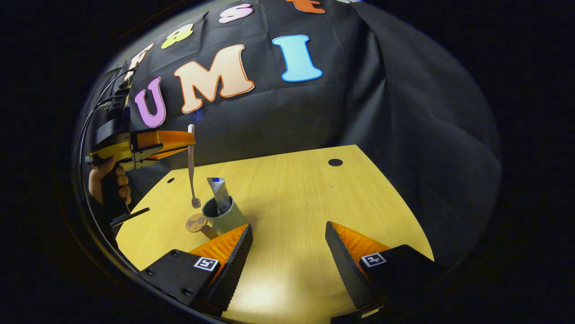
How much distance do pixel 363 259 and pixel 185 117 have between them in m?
0.815

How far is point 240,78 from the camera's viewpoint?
473 millimetres

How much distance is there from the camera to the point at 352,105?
0.536 meters

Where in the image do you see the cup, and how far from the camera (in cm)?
(220, 217), 24.1 cm

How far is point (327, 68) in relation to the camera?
44.1cm

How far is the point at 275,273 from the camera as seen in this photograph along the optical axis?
0.680 feet

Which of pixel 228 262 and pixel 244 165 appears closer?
pixel 228 262

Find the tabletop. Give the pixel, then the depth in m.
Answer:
(296, 211), 0.357 m

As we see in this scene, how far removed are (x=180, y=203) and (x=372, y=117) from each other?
91.7cm

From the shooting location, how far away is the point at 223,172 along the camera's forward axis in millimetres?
608

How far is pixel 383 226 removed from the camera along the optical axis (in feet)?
0.822

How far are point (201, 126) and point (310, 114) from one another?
51.4 centimetres

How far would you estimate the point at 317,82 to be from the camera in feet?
1.586

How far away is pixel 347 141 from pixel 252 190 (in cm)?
49.3

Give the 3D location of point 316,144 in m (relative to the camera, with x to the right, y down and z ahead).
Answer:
(0.134, -0.113, 0.656)

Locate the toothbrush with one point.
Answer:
(191, 164)

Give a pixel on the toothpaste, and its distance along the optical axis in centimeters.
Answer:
(220, 194), 26.2 centimeters

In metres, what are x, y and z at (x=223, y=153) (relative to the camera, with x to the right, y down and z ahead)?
(-0.328, -0.069, 0.681)

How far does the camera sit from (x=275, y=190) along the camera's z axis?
448mm

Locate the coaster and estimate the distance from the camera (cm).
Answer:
(196, 222), 34.4 cm

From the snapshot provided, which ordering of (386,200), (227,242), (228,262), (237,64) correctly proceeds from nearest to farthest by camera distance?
(228,262) → (227,242) → (386,200) → (237,64)

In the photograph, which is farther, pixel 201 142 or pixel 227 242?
pixel 201 142
